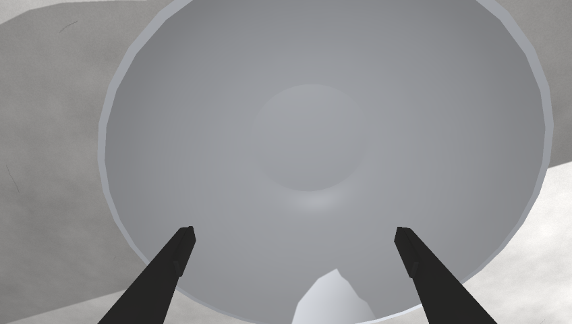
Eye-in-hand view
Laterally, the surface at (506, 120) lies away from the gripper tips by 96 millimeters right.
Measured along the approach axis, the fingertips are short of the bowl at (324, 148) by 77 millimeters.
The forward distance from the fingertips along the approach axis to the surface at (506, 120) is 25 millimeters.
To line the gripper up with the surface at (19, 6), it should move 154 millimeters left and 91 millimeters up.
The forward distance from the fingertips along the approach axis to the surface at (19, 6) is 80 millimeters.
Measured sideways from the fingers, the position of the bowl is 21 millimeters right.
